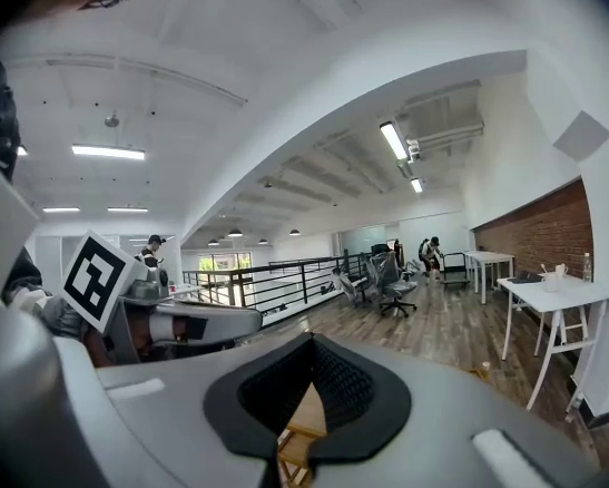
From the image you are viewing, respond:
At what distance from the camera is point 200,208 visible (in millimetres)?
3368

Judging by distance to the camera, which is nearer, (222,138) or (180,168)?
(222,138)

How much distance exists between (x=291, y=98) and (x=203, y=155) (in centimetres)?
299.5

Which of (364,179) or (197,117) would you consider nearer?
(197,117)

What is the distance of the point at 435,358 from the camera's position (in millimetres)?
1150

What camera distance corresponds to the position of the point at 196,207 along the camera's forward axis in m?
3.711

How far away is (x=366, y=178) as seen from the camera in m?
4.767

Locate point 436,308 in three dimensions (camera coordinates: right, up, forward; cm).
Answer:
(223.3, -107.2, 226.0)

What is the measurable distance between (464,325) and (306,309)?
2.713 metres

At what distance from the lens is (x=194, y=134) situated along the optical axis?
264.5 cm

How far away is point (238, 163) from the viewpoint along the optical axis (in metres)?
2.086

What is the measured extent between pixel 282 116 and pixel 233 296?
7.909 feet

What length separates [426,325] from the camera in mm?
1808

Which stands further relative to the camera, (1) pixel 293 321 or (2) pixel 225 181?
(1) pixel 293 321

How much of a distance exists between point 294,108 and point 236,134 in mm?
1311

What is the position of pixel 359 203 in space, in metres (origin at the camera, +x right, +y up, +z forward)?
(1.965, 1.489, 5.845)

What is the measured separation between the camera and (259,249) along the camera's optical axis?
19.099 feet
